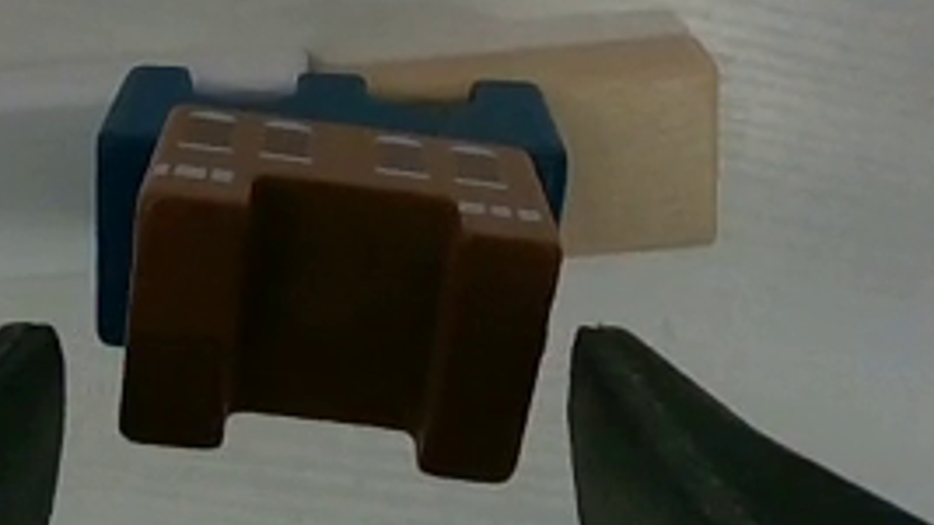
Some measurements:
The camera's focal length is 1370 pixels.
[request] Suppose the image is a map with north at the top. Is the blue block at <505, 110> north of the brown notched block at <341, 274>?
[reply] yes
[request] To avoid crossing, the arm entering from the image's right edge should take which object, the brown notched block at <341, 274> or the blue block at <505, 110>?
[reply] the blue block
[request] A person stands opposite the camera, facing it. Is 'reach left from the blue block at <505, 110>' the right advice for getting the brown notched block at <341, 274>?
[reply] no
